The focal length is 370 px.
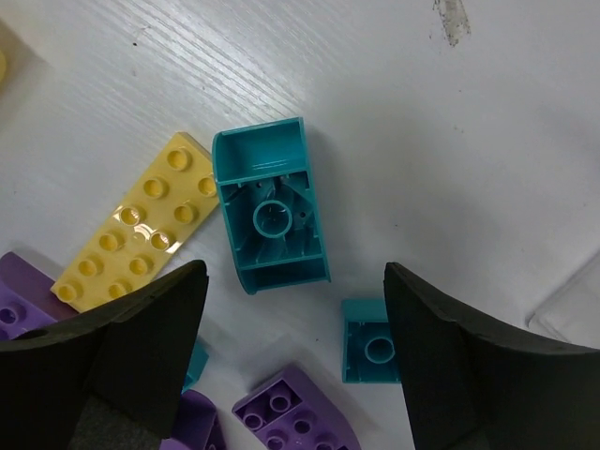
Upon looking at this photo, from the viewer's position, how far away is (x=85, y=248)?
160 millimetres

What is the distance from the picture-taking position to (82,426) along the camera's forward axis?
71 millimetres

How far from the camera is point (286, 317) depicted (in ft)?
0.581

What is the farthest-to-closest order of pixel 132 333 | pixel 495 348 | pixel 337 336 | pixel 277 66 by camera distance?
pixel 337 336
pixel 277 66
pixel 132 333
pixel 495 348

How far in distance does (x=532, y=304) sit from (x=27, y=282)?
0.233m

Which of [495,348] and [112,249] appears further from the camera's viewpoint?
[112,249]

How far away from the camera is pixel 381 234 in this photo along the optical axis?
16.7cm

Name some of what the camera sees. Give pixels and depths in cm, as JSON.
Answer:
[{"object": "small teal brick", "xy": [372, 342], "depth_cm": 15.9}, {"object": "upturned teal brick", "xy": [272, 211], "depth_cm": 13.4}]

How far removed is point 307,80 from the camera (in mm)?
151

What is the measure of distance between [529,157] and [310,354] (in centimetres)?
13.5

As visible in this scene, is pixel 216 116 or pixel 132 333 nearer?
pixel 132 333

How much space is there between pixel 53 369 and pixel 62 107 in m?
0.133

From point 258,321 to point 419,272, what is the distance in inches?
3.15

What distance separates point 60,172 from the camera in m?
0.161

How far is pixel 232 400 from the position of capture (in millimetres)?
189

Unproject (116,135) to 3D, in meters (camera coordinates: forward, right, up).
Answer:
(0.157, -0.082, 0.037)

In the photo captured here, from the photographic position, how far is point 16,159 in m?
0.160

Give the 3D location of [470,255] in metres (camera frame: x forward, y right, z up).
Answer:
(0.169, 0.074, -0.015)
